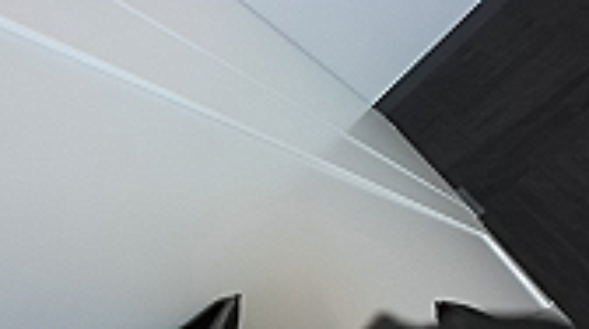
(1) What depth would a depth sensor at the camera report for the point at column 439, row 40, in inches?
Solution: 42.6 in.
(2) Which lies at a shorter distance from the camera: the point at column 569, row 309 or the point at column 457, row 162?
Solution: The point at column 569, row 309.
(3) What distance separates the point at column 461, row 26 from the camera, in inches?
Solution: 41.9 in.
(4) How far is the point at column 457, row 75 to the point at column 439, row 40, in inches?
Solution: 5.5 in.
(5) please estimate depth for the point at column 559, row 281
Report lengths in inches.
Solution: 31.6 in.
